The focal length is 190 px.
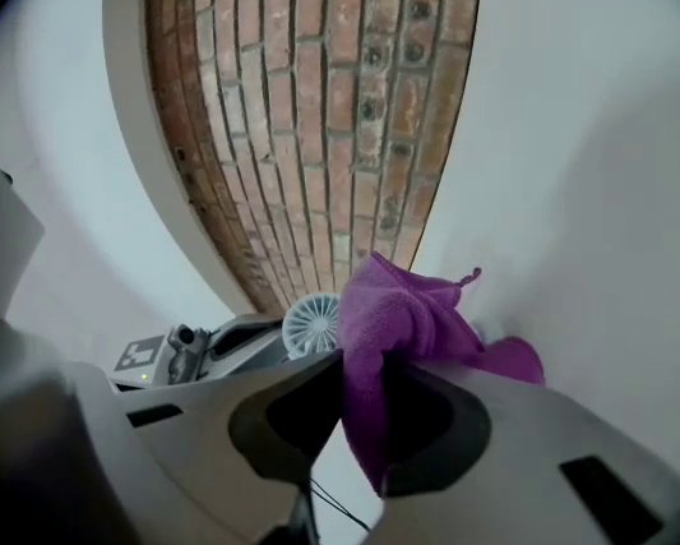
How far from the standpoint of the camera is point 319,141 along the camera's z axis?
13.07 inches

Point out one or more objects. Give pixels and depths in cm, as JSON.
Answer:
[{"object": "cloth", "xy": [396, 322], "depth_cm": 9.6}, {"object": "round grille", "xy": [311, 324], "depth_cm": 14.3}]

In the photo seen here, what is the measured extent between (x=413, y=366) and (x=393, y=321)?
25mm

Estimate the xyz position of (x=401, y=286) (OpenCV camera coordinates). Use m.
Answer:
(0.035, 0.008, 0.107)

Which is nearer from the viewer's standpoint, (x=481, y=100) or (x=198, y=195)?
(x=481, y=100)

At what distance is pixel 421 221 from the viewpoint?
414 mm

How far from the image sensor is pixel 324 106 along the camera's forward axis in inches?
10.96

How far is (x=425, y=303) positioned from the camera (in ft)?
0.332

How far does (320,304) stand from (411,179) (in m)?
0.328

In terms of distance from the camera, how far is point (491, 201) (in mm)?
172

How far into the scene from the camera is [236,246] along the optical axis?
667 millimetres

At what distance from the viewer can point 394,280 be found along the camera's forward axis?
0.365ft

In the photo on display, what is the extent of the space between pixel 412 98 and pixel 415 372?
376 millimetres

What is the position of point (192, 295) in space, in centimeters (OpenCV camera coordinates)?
(-65.5, 11.0, 75.9)

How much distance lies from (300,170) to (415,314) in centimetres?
40.4

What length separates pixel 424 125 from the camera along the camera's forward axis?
0.856 feet

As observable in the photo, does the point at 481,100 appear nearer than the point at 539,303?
No

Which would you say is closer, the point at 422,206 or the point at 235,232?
the point at 422,206
